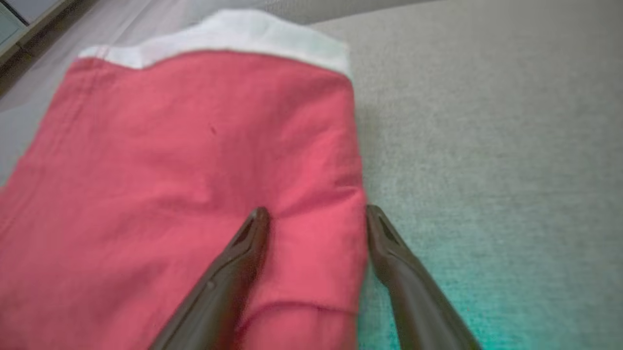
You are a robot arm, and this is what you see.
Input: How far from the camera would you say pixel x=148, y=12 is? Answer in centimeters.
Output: About 145.2 centimeters
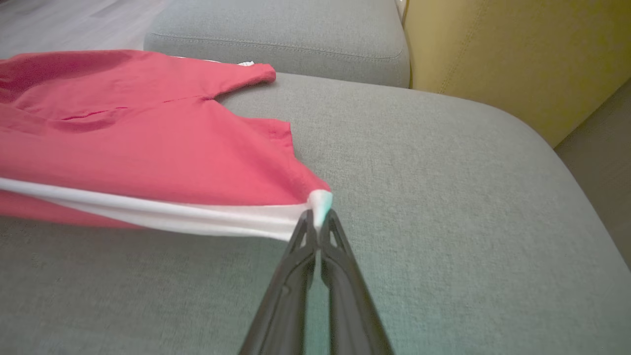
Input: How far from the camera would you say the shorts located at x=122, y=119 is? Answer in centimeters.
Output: About 22.0 centimeters
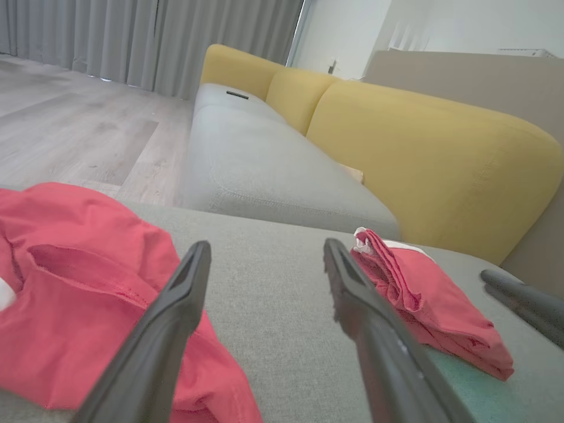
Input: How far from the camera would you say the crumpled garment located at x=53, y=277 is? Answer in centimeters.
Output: About 17.5 centimeters
